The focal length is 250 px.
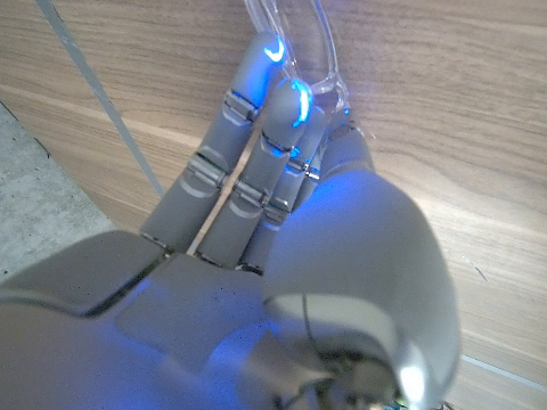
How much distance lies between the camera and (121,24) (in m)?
0.196

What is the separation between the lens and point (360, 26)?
12.7 cm

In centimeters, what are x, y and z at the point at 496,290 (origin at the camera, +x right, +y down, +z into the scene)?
(20.2, 7.2, 20.9)

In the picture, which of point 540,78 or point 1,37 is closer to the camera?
point 540,78

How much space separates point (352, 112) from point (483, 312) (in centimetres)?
24.2

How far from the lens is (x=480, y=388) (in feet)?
1.219

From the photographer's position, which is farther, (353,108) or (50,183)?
(50,183)

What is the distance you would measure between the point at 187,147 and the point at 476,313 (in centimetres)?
34.0

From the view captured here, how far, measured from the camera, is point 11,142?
40.3 centimetres

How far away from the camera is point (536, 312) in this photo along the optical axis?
20.5 centimetres

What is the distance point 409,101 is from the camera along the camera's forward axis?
14.0 centimetres

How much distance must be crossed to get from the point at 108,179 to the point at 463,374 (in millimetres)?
611

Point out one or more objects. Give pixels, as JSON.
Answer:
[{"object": "glasses", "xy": [300, 46]}]

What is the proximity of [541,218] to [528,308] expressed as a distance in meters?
0.113

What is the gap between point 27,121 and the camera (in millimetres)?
384

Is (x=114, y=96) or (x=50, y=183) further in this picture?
(x=50, y=183)

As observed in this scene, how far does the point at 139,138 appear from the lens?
291 millimetres

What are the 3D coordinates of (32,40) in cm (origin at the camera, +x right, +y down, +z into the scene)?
(-21.7, -13.8, 25.5)
